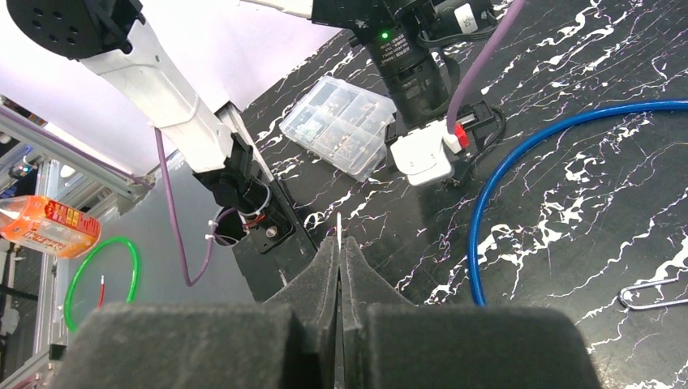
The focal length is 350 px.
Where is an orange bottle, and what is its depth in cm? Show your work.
Location: (44, 224)
Opposite edges: (39, 251), (55, 201)
Span in the image = sqrt((55 - 39)^2 + (251 - 201)^2) = 52 px
True span ≈ 10.4 cm
Distance = focal length * true span / span in the image = 350 * 10.4 / 52 = 70.0 cm
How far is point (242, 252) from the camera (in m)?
0.583
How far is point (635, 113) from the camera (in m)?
0.428
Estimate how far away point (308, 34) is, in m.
0.785
